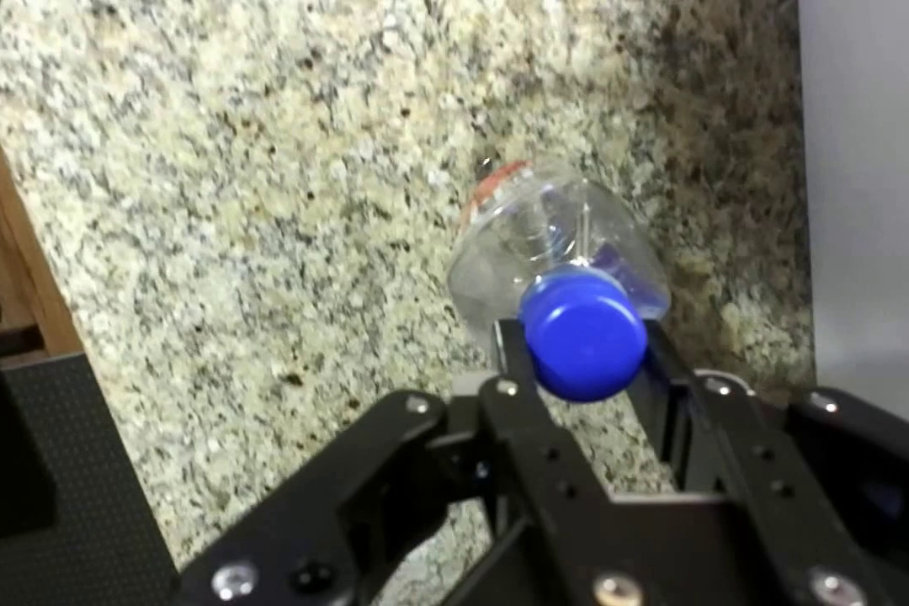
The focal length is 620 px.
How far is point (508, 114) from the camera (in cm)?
35.0
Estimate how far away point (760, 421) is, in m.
0.114
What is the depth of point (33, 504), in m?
1.420
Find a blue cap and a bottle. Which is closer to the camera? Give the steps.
Blue cap: pixel (587, 339), depth ≈ 15.4 cm
Bottle: pixel (553, 259), depth ≈ 18.9 cm
Compare the depths: 15.4 < 18.9
Closer: blue cap
